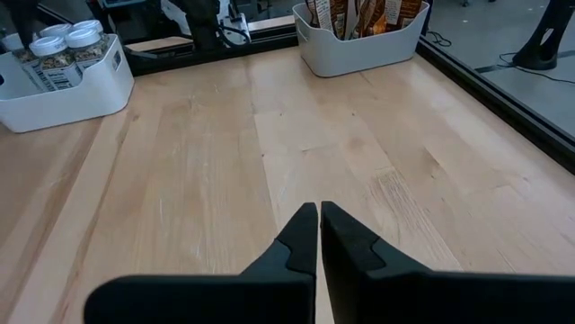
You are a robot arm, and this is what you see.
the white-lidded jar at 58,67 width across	53 millimetres
